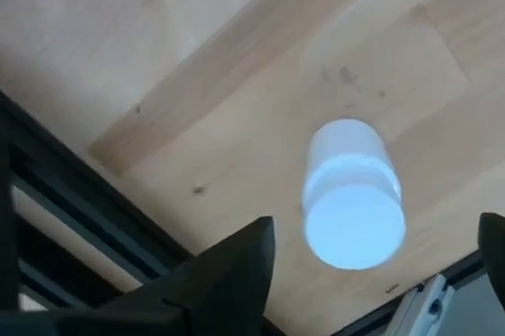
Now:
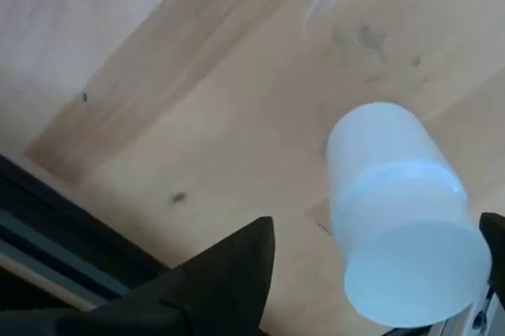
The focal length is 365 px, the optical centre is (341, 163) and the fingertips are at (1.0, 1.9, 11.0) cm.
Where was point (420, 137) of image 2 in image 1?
[375, 146]
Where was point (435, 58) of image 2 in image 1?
[396, 92]
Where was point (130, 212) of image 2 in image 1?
[160, 201]
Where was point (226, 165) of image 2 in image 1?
[236, 165]
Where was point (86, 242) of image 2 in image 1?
[127, 221]
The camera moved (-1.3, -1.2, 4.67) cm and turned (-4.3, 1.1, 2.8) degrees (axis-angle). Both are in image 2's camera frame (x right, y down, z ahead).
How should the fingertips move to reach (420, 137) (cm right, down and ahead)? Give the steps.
Same point in image 1: (375, 146)
Lens distortion: small
Without the rotation = (375, 146) rotated by (4.3, -1.1, -2.8) degrees = (367, 117)
Parallax in x = 367 - 420 = -53 px
Pixels from centre = 367 - 341 = 26 px
Depth = (focal length · move right - pixels from centre · move ahead) / parallax = (365 · (-1.3) - 26 · 4.67) / (-53) = (-474.5 - 121.42) / (-53) = -595.92 / (-53) = 11.2 cm
Right of the camera = (x - centre x) · depth / focal length = (420 - 341) · 11.2 / 365 = 2.4 cm
Down from the camera = (y - centre y) · depth / focal length = (137 - 163) · 11.2 / 365 = -0.8 cm
From the fingertips = (right, down, depth) - fingertips = (2.4, -0.8, 11.2) - (1.0, 1.9, 11.0) = (1.4, -2.7, 0.2) cm
Between the fingers? no
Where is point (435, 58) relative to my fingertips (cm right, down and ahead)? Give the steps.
Same point in image 1: (396, 92)
Lens distortion: small
Without the rotation = (396, 92) rotated by (4.3, -1.1, -2.8) degrees = (386, 61)
Parallax in x = 386 - 435 = -49 px
Pixels from centre = 386 - 341 = 45 px
Depth = (focal length · move right - pixels from centre · move ahead) / parallax = (365 · (-1.3) - 45 · 4.67) / (-49) = (-474.5 - 210.15) / (-49) = -684.65 / (-49) = 14.0 cm
Right of the camera = (x - centre x) · depth / focal length = (435 - 341) · 14.0 / 365 = 3.6 cm
Down from the camera = (y - centre y) · depth / focal length = (58 - 163) · 14.0 / 365 = -4.0 cm
From the fingertips = (right, down, depth) - fingertips = (3.6, -4.0, 14.0) - (1.0, 1.9, 11.0) = (2.6, -5.9, 3.0) cm
Between the fingers? no
